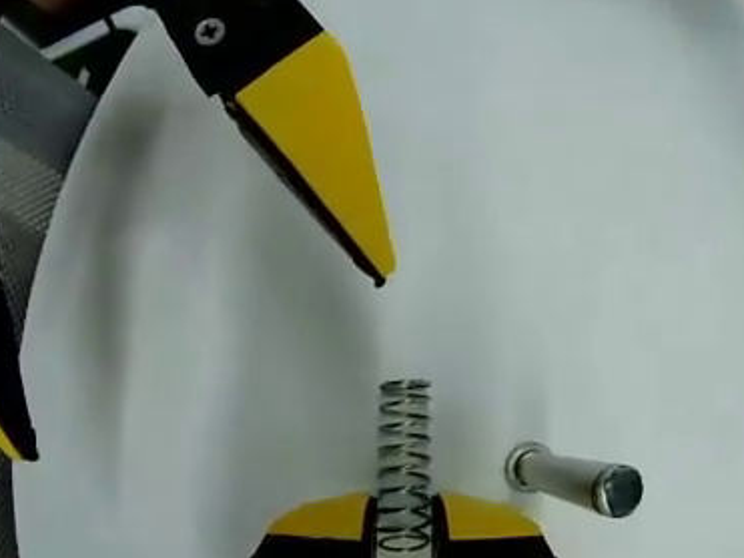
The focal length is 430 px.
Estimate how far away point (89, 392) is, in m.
0.12
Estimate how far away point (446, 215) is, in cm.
14.5
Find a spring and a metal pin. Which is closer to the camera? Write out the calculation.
Spring: at (406, 450), depth ~ 12.2 cm
Metal pin: at (574, 480), depth ~ 8.0 cm
Depths: 8.0 < 12.2
Answer: metal pin
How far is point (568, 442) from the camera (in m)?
0.13
